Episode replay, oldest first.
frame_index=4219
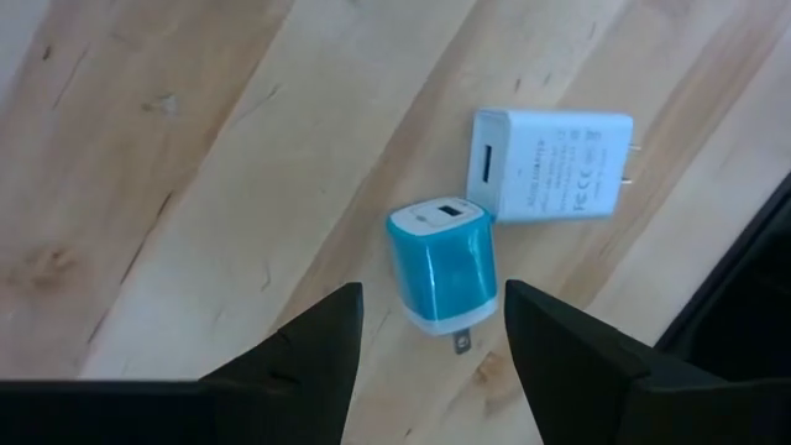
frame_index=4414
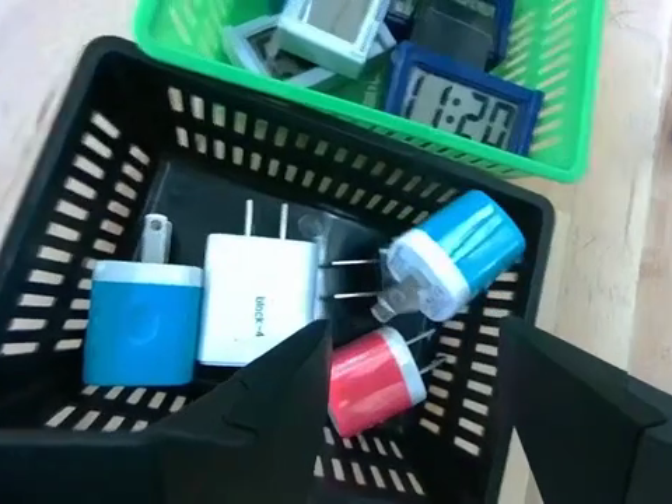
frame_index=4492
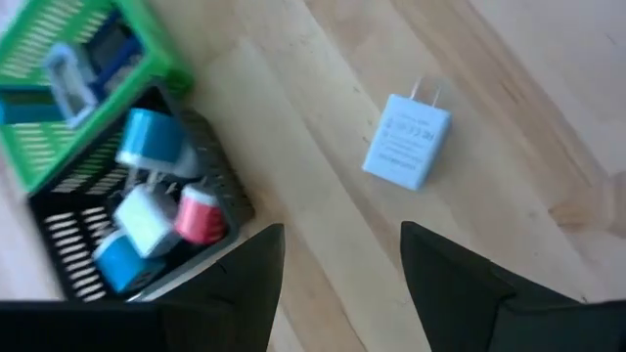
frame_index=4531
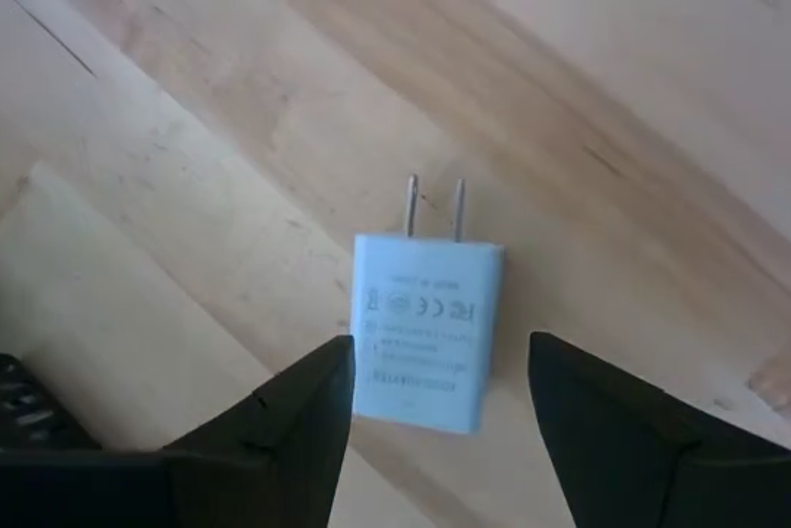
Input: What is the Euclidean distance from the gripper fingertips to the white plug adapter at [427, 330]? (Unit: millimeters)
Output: 8
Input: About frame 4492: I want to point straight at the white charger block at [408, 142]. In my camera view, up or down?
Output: up
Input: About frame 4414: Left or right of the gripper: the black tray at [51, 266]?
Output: left
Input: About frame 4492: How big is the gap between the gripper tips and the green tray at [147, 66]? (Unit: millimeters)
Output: 164
